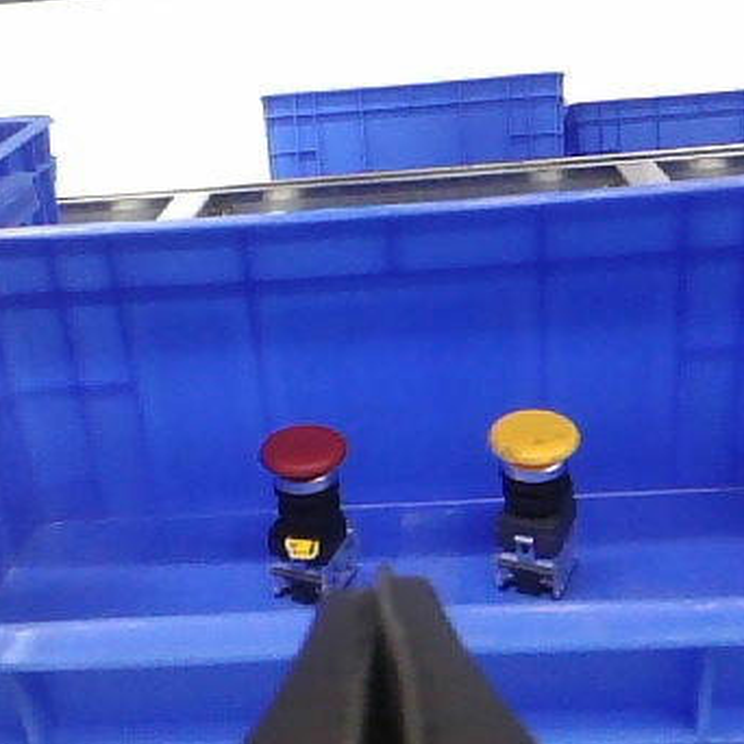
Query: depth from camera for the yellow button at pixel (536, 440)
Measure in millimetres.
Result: 457 mm.
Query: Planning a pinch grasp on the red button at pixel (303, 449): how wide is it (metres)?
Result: 0.038 m.
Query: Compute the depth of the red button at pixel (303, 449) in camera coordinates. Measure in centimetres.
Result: 47.3 cm.
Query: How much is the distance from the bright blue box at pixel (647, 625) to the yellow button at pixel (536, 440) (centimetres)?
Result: 25.2 cm.
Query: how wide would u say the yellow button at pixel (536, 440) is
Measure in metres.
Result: 0.037 m.
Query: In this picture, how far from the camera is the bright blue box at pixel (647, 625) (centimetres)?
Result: 20.7 cm.
